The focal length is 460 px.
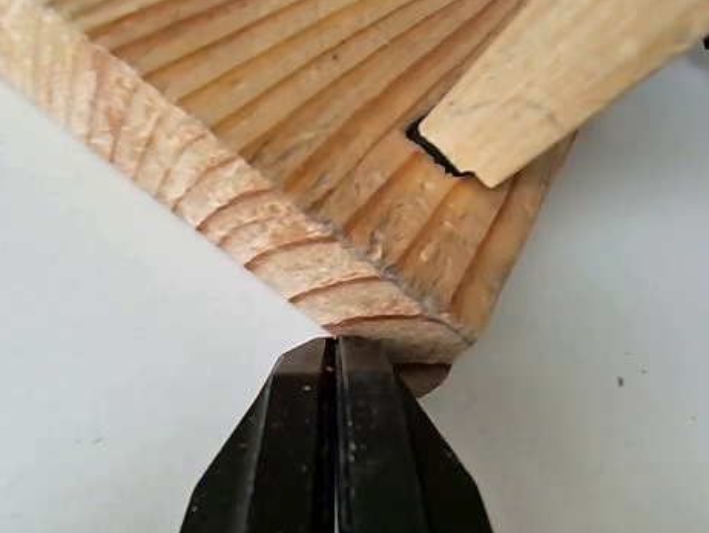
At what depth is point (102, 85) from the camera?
9.1 cm

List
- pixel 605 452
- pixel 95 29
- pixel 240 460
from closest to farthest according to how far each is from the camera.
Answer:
pixel 240 460, pixel 95 29, pixel 605 452

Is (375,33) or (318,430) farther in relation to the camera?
(375,33)

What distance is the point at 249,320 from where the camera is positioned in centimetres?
10.2

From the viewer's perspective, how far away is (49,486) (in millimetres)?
72

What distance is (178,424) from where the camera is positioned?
0.278 feet

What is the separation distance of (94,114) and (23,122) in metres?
0.03

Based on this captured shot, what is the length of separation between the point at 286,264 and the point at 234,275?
19 millimetres

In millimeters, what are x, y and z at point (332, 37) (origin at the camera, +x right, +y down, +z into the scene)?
(-5, -52, 114)

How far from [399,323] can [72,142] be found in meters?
0.09

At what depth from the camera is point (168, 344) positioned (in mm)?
93

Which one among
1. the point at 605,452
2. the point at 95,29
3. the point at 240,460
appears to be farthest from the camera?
the point at 605,452

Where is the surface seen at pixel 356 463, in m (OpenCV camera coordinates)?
(0.000, 0.026, 0.059)

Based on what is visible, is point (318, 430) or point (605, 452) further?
point (605, 452)

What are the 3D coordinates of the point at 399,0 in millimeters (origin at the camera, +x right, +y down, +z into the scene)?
(12, -71, 136)

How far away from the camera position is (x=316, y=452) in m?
0.06

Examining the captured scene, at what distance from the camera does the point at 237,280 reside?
10.7 cm

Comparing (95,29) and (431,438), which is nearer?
(431,438)

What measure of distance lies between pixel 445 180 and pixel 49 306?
0.280 feet

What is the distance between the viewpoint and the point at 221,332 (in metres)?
0.10

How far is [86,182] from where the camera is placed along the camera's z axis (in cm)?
10.6

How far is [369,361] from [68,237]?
70mm

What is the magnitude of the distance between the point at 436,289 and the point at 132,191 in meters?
0.07
